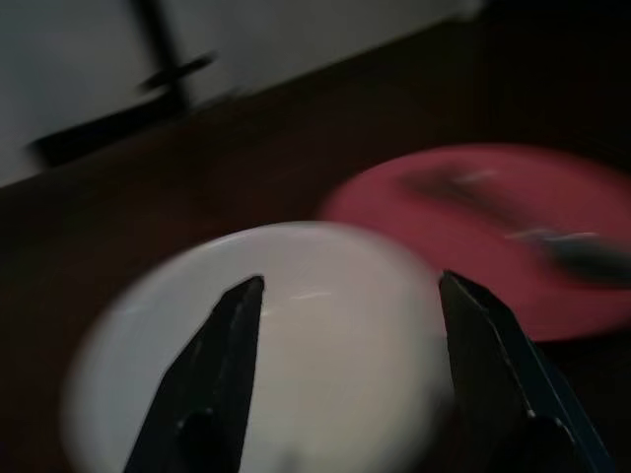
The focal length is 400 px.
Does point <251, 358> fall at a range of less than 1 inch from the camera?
nope
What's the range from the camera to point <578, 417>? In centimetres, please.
6.4
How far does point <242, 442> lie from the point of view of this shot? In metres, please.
0.080
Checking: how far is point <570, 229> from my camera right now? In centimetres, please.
26.5
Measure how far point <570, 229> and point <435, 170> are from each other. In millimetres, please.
113
